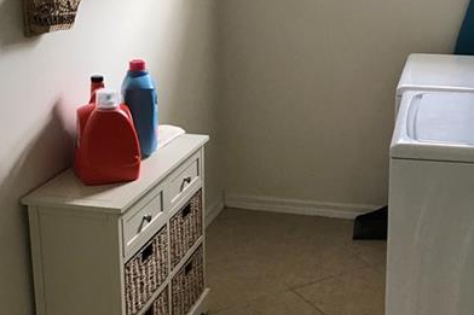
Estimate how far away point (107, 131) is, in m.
2.255
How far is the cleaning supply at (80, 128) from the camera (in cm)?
241.3
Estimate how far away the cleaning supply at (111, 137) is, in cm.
231.0
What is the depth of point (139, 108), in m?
2.491
